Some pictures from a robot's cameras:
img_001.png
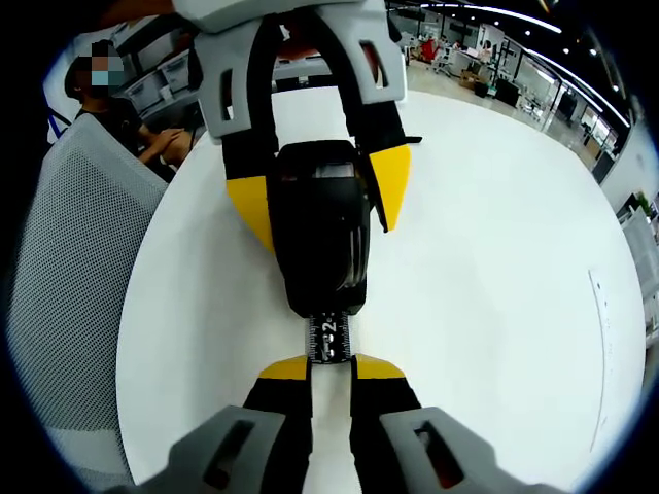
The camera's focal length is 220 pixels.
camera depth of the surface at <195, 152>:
250 mm
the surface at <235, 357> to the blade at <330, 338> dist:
67 mm
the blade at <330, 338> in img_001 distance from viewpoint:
116 mm
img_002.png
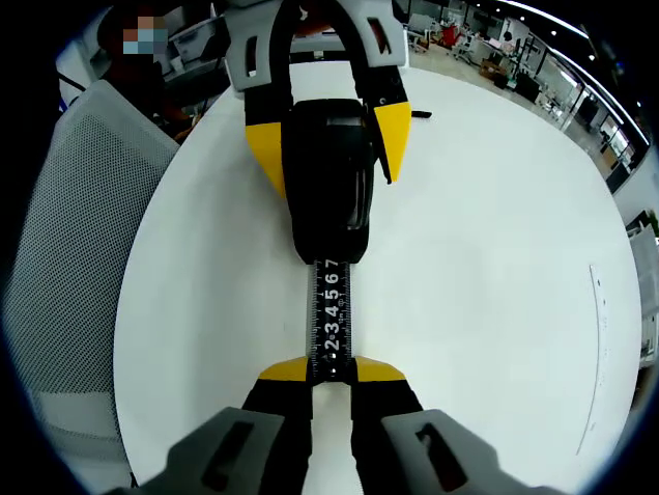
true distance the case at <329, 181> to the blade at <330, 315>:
74 mm
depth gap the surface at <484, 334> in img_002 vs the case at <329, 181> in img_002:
23 mm
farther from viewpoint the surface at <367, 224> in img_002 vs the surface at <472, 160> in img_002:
the surface at <472, 160> in img_002
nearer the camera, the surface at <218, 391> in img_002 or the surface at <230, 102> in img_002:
the surface at <218, 391> in img_002
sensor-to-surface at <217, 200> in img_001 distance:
193 mm
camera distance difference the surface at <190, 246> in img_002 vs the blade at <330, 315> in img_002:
37 mm
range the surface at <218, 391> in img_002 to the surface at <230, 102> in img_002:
369 mm
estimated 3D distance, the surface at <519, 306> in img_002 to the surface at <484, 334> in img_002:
48 mm
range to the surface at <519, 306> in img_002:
125 mm
